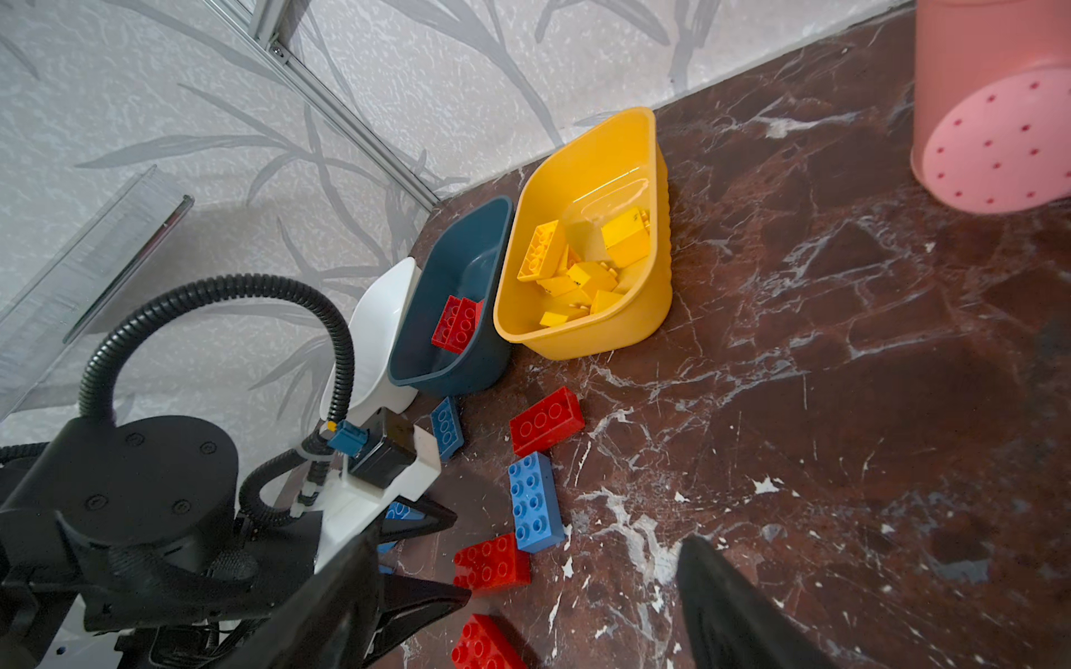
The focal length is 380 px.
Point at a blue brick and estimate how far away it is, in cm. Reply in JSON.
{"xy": [537, 517], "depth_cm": 28.8}
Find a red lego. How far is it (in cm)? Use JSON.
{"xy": [552, 421], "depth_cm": 32.4}
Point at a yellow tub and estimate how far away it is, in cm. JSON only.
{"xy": [604, 175], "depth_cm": 44.6}
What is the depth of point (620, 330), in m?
0.30
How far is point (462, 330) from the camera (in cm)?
47.6
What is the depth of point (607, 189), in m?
0.45
